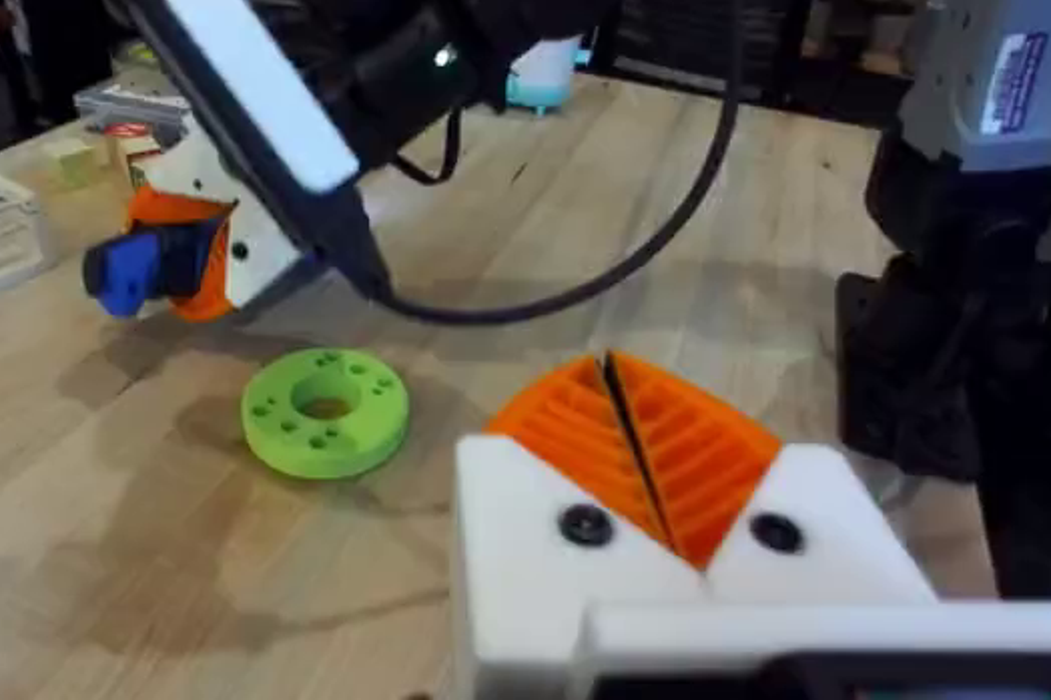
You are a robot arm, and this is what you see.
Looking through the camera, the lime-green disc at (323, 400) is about 411 mm away.
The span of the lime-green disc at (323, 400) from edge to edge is 86 mm.
